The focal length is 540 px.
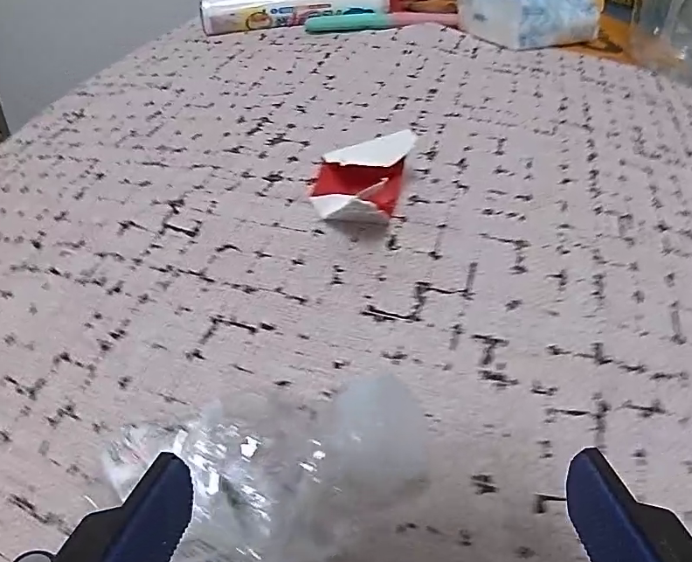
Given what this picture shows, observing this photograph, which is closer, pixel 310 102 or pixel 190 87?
pixel 310 102

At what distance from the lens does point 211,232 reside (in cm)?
27.2

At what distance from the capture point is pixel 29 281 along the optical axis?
0.253 m

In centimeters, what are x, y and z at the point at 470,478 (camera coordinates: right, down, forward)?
(4.2, 6.6, 16.9)

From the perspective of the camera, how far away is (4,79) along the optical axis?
1404 millimetres

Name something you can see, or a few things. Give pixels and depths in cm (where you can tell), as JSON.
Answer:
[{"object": "tissue pack", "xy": [524, 8], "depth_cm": 43.7}, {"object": "patterned tablecloth", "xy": [551, 279], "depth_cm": 23.8}, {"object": "crushed clear plastic bottle", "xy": [280, 489]}]

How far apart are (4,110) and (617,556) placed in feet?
6.468

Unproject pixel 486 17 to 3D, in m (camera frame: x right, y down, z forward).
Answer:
(0.134, -0.263, 0.473)

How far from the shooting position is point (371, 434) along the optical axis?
0.600 ft

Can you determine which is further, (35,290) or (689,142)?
(689,142)

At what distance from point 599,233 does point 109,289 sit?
252 mm

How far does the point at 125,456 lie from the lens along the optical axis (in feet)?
0.559

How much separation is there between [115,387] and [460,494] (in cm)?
14.0

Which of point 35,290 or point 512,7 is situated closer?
point 35,290

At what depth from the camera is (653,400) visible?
185 mm

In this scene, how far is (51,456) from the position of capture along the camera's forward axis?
0.587ft

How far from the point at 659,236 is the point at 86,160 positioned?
0.373 m

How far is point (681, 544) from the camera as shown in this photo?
0.068 m
